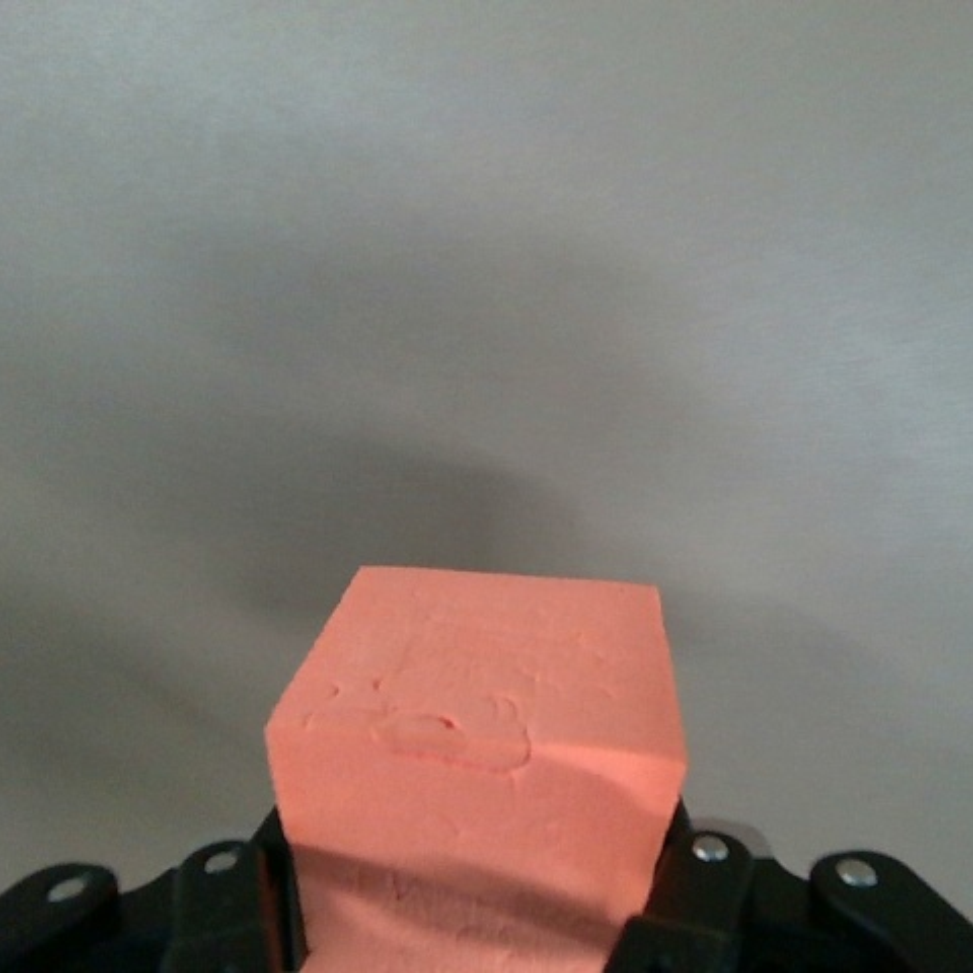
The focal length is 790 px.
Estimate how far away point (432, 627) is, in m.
0.14
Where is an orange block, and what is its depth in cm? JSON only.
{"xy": [475, 734], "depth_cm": 11.2}
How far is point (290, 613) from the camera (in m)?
0.27
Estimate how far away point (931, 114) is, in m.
0.21
